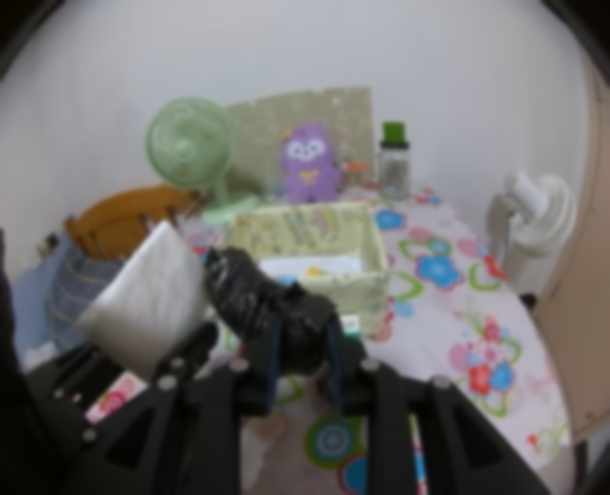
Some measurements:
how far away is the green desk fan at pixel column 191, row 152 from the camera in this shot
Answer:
40.6cm, roughly.
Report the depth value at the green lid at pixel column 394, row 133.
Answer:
The depth is 43.4cm.
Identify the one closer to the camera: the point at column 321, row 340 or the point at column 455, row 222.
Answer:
The point at column 321, row 340, I think.
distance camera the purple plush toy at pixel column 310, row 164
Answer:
The purple plush toy at pixel column 310, row 164 sits about 51.9cm away.
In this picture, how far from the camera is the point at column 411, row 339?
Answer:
About 23.8cm.
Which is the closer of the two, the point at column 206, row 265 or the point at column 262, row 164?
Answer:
The point at column 206, row 265 is closer to the camera.
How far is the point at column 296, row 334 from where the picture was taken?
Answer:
Depth: 10.6cm.
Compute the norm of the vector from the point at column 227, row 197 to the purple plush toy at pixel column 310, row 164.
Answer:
23.5cm or so.
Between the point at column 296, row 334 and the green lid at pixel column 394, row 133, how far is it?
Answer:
About 49.9cm, straight-line.
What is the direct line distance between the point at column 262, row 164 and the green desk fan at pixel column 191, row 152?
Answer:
Approximately 26.6cm.
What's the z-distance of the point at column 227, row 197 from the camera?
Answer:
The camera is 58.7cm from the point at column 227, row 197.
